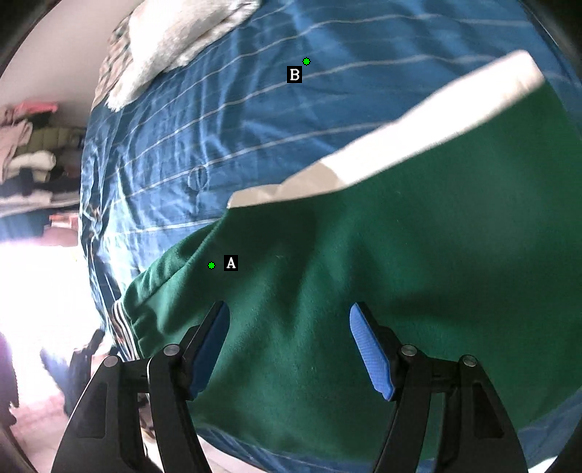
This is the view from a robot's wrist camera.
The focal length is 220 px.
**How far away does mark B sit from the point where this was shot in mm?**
161 mm

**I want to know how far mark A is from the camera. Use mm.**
185 mm

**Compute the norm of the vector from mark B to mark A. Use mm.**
210 mm

